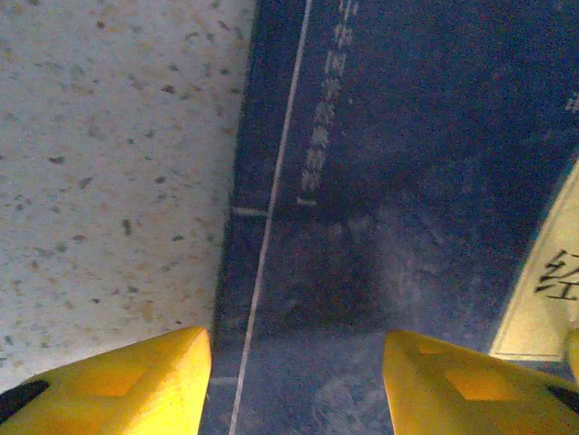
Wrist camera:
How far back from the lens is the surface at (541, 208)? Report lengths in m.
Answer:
0.104
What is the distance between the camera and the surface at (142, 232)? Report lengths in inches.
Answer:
3.6
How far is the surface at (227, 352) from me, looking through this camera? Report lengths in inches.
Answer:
4.1
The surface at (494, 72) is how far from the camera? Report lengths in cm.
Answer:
8.9
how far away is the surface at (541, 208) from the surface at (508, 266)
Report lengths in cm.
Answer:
2.0
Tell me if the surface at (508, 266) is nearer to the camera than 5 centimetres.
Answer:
no
